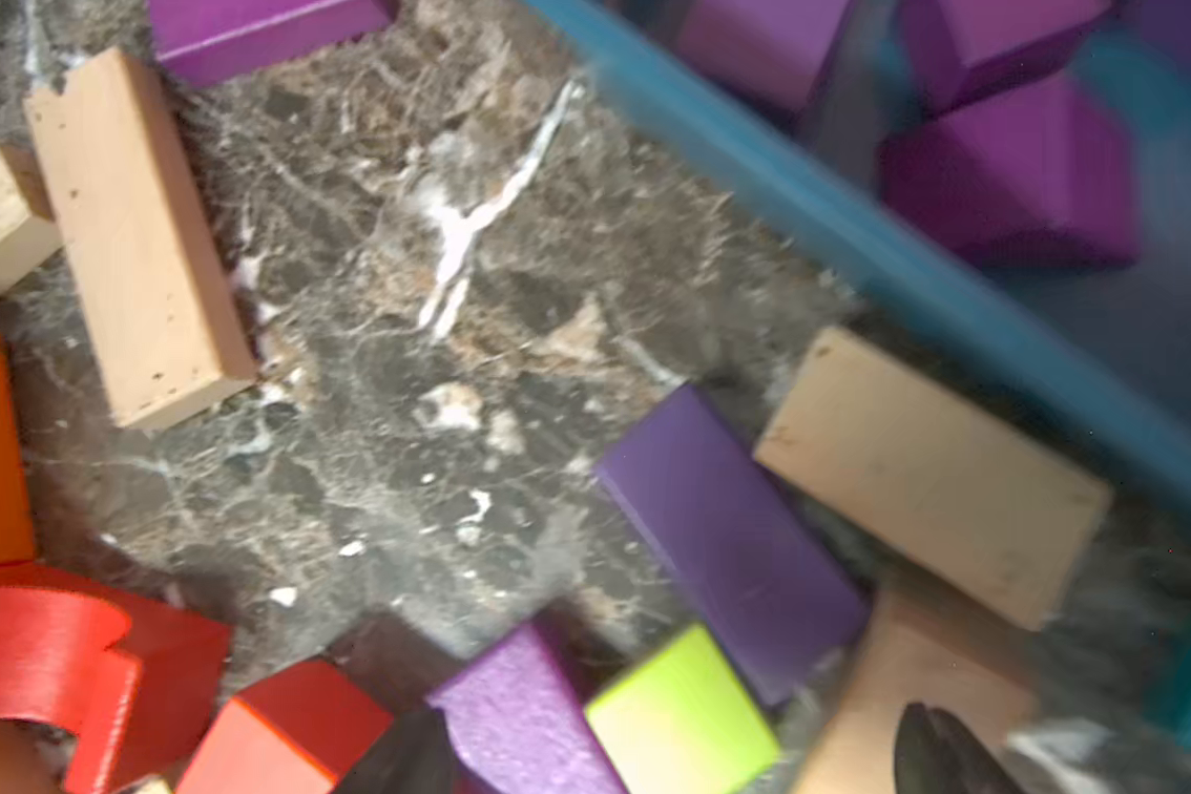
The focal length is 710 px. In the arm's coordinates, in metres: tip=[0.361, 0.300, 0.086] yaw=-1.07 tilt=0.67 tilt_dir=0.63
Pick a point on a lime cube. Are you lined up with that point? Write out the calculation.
Lime cube: pixel (677, 729)
Where the gripper would land if it went straight down: (692, 666)
Gap right in the image ~ -0.003 m
Gap up in the image ~ -0.012 m
Image right, in the arm's axes = (cos(yaw), sin(yaw)) = (cos(-1.07), sin(-1.07)) = (0.480, -0.877)
Image up, in the arm's axes = (-sin(yaw), cos(yaw)) = (0.877, 0.480)
Move = gap right * image right + gap up * image up = -0.003 * (0.480, -0.877) + (-0.012) * (0.877, 0.480) = (-0.012, -0.003) m
Goal = tip + move = (0.361, 0.300) + (-0.012, -0.003) = (0.349, 0.297) m
Distance to move = sqrt((-0.012)**2 + (-0.003)**2) = 0.012 m
Lined up (within 0.02 m)? 0.012 < 0.02, so yes
